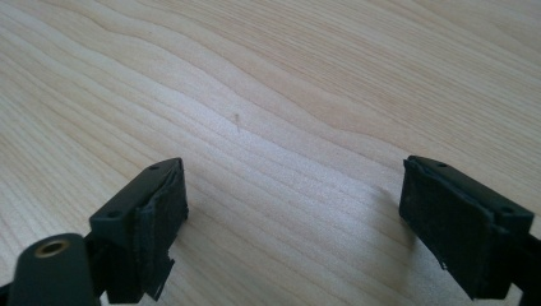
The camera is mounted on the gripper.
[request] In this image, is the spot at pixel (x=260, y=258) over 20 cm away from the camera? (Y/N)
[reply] N
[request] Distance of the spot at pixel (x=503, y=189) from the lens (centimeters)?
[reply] 10.9 cm
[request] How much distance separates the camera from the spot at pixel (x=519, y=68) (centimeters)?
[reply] 14.0 cm
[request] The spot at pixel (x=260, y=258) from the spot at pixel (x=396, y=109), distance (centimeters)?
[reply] 8.9 cm
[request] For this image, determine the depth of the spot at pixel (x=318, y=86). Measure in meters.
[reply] 0.134 m
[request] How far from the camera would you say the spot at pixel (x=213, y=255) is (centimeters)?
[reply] 9.7 cm
